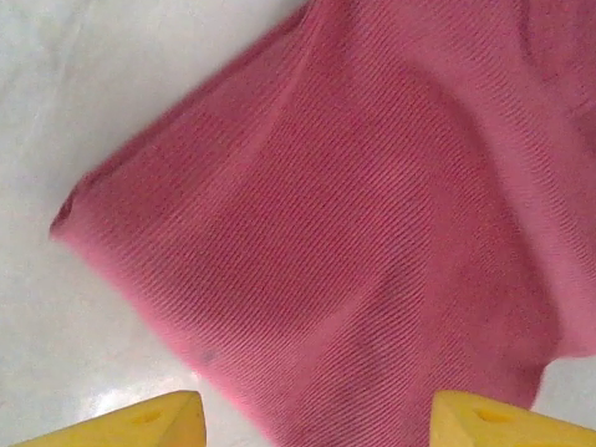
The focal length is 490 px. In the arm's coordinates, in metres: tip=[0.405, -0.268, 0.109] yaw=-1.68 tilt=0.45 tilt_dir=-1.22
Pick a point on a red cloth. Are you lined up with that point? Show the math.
Red cloth: at (441, 186)
Going straight down, the gripper lands at: (235, 300)
Offset right in the image ≈ 0.075 m
Offset up in the image ≈ 0.028 m
Image right, in the arm's axes = (cos(yaw), sin(yaw)) = (cos(-1.68), sin(-1.68)) = (-0.109, -0.994)
Image up, in the arm's axes = (-sin(yaw), cos(yaw)) = (0.994, -0.109)
Move = offset right · image right + offset up · image up = 0.075 · (-0.109, -0.994) + 0.028 · (0.994, -0.109) = (0.020, -0.078) m
New position = tip + move = (0.405, -0.268) + (0.020, -0.078) = (0.425, -0.346) m
Distance to move = √(0.020² + (-0.078)²) = 0.081 m
Lined up (within 0.02 m)? 0.081 ≥ 0.02, so no
